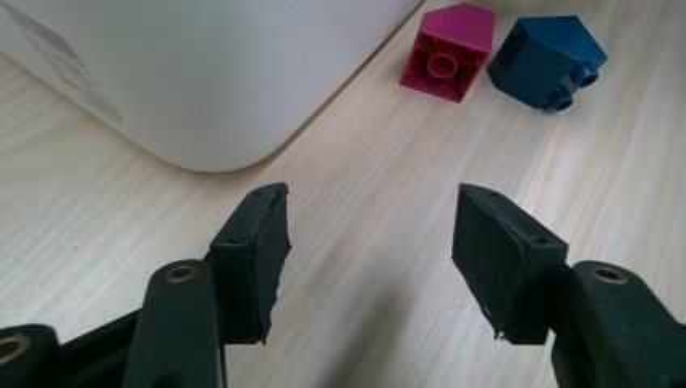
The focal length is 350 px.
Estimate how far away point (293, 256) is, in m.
0.13
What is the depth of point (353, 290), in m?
0.12
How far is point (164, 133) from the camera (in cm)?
10.6
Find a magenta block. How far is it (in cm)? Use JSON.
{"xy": [450, 50], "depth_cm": 15.3}
